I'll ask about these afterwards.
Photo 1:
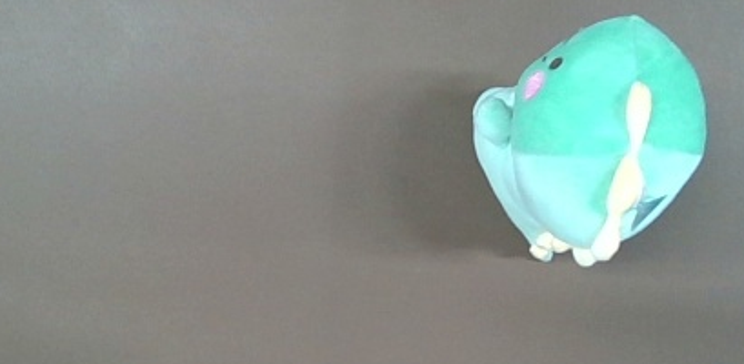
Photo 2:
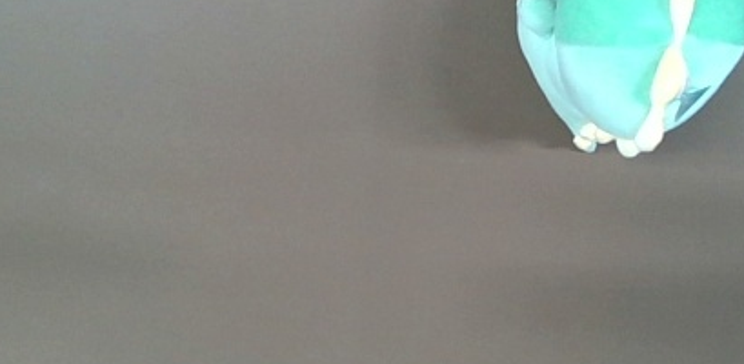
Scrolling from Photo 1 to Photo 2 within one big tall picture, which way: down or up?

down

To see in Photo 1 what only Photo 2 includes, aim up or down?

down

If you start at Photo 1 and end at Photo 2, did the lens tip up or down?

down

